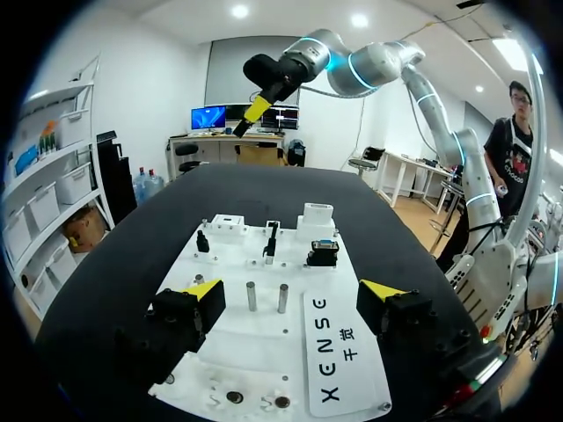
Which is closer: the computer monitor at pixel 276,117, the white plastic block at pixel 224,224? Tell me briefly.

The closer one is the white plastic block.

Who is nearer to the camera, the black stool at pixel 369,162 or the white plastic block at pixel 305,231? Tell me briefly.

Going with the white plastic block.

